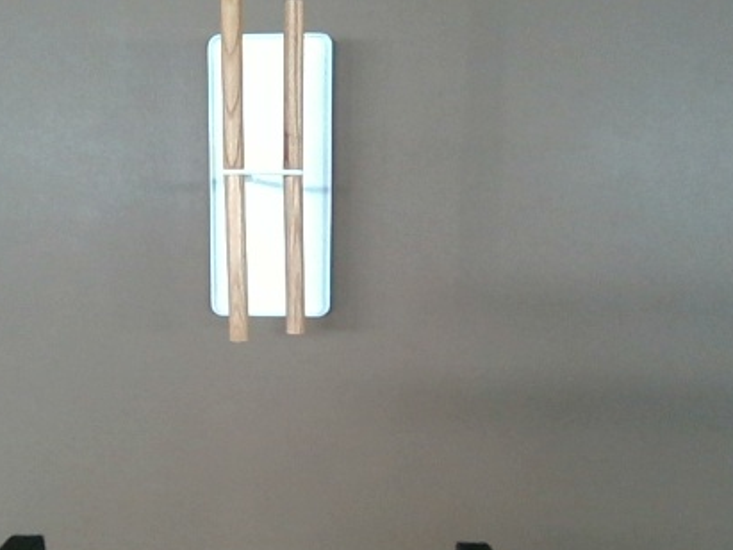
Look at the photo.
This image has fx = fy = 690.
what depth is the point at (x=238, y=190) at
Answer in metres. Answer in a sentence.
The camera is separated from the point at (x=238, y=190) by 0.480 metres.
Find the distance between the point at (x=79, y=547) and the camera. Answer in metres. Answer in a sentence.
The distance from the camera to the point at (x=79, y=547) is 0.622 metres.
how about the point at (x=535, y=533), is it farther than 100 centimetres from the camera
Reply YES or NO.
NO.
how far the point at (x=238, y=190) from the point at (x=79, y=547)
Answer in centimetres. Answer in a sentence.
From the point at (x=238, y=190) to the point at (x=79, y=547) it is 39.5 centimetres.
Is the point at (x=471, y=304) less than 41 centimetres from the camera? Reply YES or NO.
NO.
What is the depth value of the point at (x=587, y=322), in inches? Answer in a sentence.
In this image, the depth of the point at (x=587, y=322) is roughly 24.7 inches.
